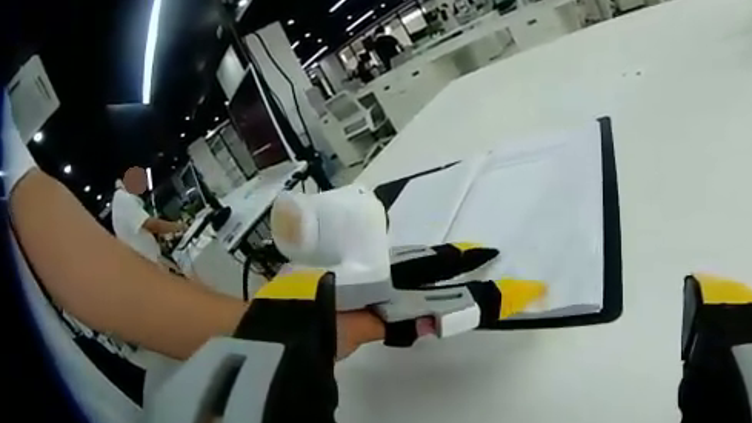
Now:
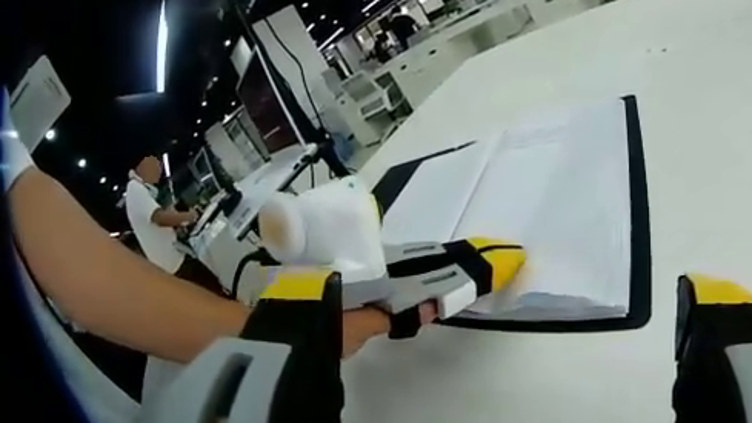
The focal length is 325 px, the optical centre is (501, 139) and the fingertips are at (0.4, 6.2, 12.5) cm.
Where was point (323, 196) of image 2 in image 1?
[335, 198]
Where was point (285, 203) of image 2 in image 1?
[300, 202]
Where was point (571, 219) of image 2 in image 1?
[551, 230]
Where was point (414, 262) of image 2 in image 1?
[410, 266]
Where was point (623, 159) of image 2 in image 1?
[598, 174]
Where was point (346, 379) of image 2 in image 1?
[342, 380]
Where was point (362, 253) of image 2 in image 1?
[368, 254]
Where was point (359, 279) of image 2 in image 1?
[361, 281]
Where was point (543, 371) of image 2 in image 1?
[530, 365]
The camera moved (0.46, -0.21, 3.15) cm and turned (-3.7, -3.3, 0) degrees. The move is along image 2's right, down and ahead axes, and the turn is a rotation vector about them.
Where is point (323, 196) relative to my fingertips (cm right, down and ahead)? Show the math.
Same point in image 1: (335, 198)
Lens distortion: noticeable, but triangulation still works here
With the camera's turn undone = (335, 198) rotated by (3.7, 3.3, 0) degrees = (359, 175)
Disparity in x = 359 − 323 = 36 px
Pixels from centre = 359 − 501 = -142 px
Depth = (focal length × move right − pixels from centre × move ahead) ÷ disparity = (325 × 0.46 − (-142) × 3.15) ÷ 36 = (149.5 − (-447.3)) ÷ 36 = 596.8 ÷ 36 = 16.6 cm
Right of the camera ≈ -10.3 cm
Down from the camera ≈ 3.3 cm
From the fingertips = (right, down, depth) − fingertips = (-10.3, 3.3, 16.6) − (0.4, 6.2, 12.5) = (-10.7, -2.9, 4.1) cm
Between the fingers? no
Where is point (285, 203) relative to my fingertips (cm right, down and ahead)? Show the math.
Same point in image 1: (300, 202)
Lens distortion: too large to triangulate
Estimated depth ≈ 13.9 cm
Right of the camera ≈ -11.2 cm
Down from the camera ≈ 3.3 cm
From the fingertips = (right, down, depth) − fingertips = (-11.2, 3.3, 13.9) − (0.4, 6.2, 12.5) = (-11.6, -2.9, 1.4) cm
Between the fingers? no
